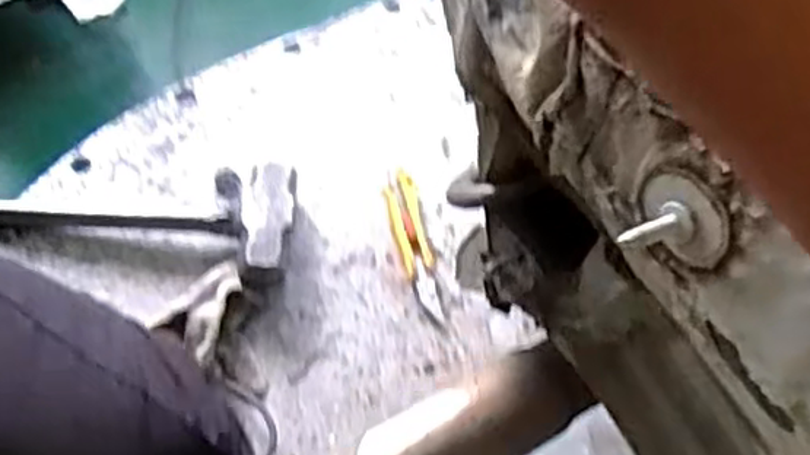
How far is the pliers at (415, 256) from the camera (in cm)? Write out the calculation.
Edge pixels: (399, 167), (441, 327)
Actual span parallel to the image plane ≈ 17.2 cm
Apparent span = sqrt((441 - 399)^2 + (327 - 167)^2) = 165 px
Focal length ≈ 940 px
Depth = focal length * actual span / apparent span = 940 * 17.2 / 165 = 98.0 cm
